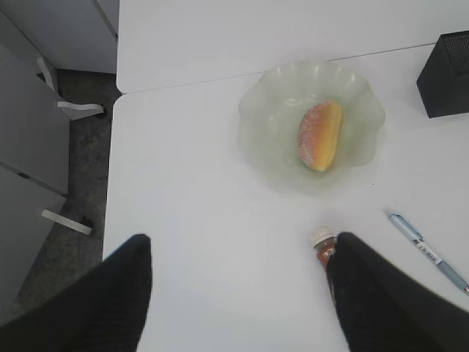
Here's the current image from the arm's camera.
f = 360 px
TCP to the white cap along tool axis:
32 centimeters.
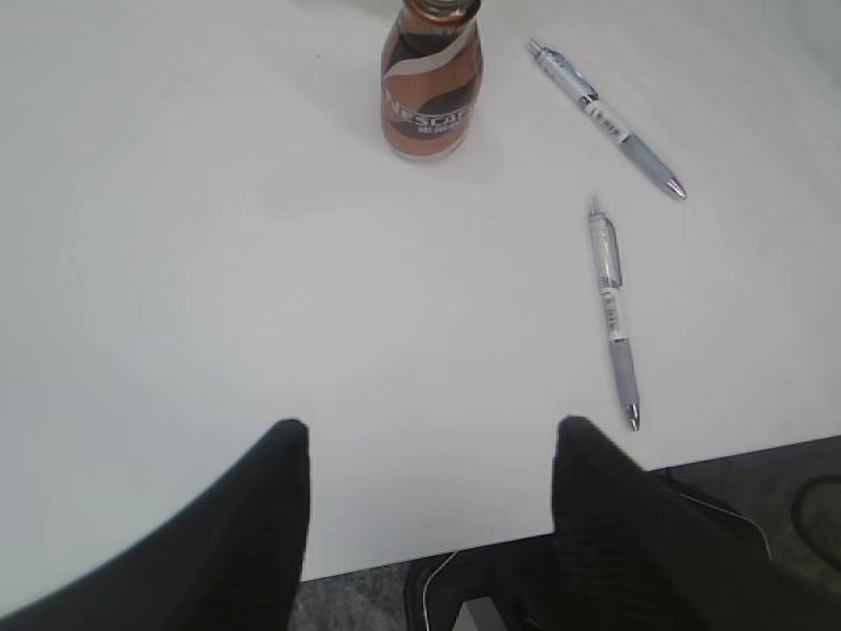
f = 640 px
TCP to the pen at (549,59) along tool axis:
37 centimeters.
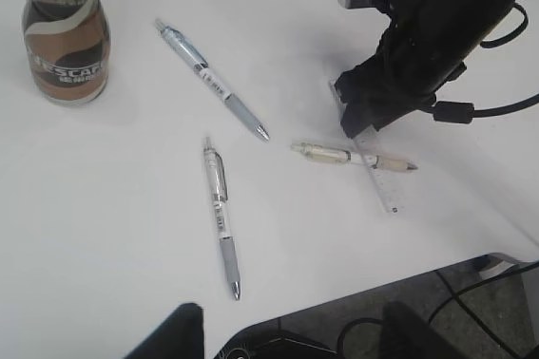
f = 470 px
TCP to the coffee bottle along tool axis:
22 centimeters.
